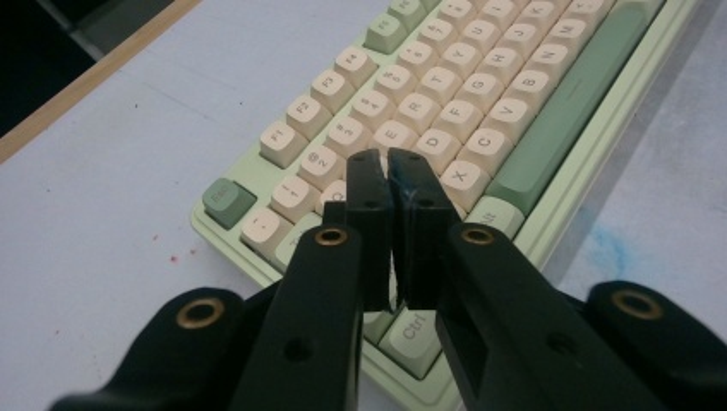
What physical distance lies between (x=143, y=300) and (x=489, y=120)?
0.636ft

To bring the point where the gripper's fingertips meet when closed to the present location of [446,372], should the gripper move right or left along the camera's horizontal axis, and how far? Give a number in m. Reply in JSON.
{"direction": "right", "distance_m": 0.022}

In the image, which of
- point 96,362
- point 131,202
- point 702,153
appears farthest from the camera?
point 131,202

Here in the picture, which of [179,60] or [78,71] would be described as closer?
[179,60]

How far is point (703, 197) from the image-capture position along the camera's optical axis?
14.6cm

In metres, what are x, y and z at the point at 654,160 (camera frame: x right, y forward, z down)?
(0.125, 0.159, -0.020)

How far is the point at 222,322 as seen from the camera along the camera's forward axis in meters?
0.060

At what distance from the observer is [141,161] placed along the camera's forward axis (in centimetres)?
25.9

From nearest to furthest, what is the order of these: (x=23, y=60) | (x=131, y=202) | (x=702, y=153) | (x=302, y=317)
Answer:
(x=302, y=317)
(x=702, y=153)
(x=131, y=202)
(x=23, y=60)

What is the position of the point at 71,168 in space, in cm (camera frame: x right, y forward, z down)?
(-22.1, 27.9, -2.8)

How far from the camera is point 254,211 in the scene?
0.518 ft

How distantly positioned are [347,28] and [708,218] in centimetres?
24.1

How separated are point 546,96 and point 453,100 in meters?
0.040

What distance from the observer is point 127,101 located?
30.8 centimetres

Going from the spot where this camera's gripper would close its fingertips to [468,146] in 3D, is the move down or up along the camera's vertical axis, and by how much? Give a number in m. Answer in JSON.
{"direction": "up", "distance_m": 0.020}

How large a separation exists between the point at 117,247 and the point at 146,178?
0.051 metres

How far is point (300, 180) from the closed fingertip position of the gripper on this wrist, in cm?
6.2

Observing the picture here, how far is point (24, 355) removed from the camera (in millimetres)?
196

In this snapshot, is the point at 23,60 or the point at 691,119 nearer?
the point at 691,119

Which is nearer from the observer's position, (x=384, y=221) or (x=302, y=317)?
(x=302, y=317)

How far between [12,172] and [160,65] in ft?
0.472

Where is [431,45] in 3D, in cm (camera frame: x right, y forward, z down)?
(3.4, 19.0, -8.3)

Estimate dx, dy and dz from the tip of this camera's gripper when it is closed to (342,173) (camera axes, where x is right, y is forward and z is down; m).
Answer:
(-0.014, 0.058, -0.010)

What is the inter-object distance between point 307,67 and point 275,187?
129 millimetres

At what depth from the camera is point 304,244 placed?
3.03 inches

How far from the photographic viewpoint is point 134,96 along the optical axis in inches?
12.19

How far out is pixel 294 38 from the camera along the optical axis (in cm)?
29.0
